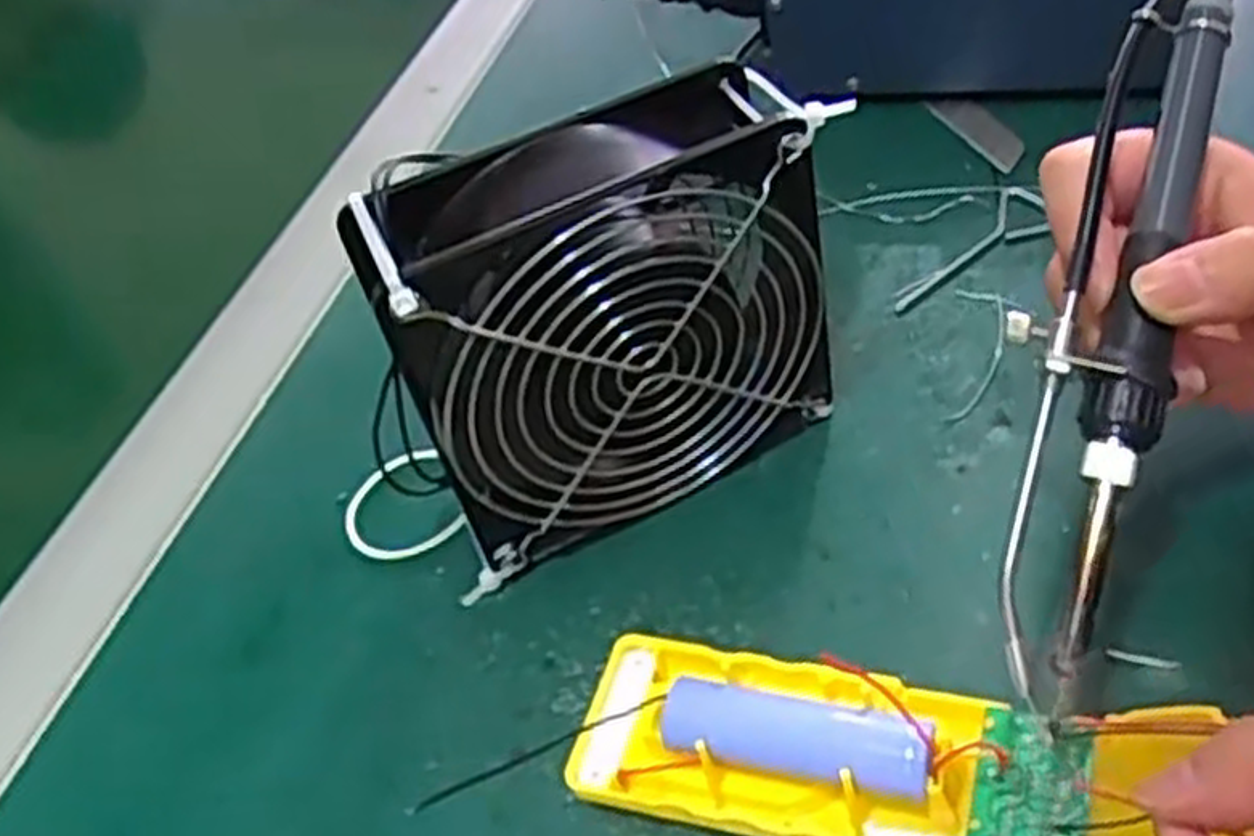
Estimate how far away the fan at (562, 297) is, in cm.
33.9
